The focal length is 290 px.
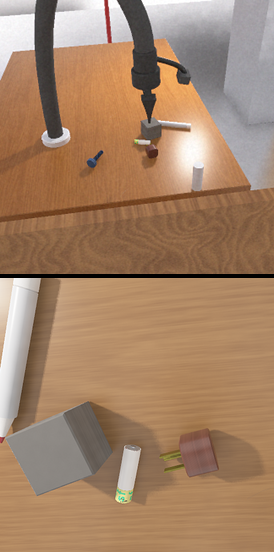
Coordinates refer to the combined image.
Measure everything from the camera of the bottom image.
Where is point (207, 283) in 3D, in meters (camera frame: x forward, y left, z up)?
(0.220, -0.054, 0.101)

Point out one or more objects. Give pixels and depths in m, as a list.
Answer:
- marker (15, 351): 0.245 m
- block (60, 448): 0.219 m
- battery (128, 473): 0.252 m
- charger (194, 454): 0.217 m

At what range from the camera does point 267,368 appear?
0.734 ft

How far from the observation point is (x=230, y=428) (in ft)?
0.788

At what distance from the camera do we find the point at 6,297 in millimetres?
254

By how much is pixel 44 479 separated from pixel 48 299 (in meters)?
0.142

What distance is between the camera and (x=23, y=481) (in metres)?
0.291

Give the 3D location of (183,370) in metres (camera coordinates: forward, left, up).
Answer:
(0.238, -0.039, 0.036)

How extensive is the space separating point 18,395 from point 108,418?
76 millimetres

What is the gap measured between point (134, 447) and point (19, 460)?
3.42 inches

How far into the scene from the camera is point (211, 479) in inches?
9.99

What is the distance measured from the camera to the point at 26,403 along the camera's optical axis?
27.2 centimetres

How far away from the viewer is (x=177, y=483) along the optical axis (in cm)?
26.1

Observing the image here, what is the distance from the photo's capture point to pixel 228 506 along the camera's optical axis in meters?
0.256
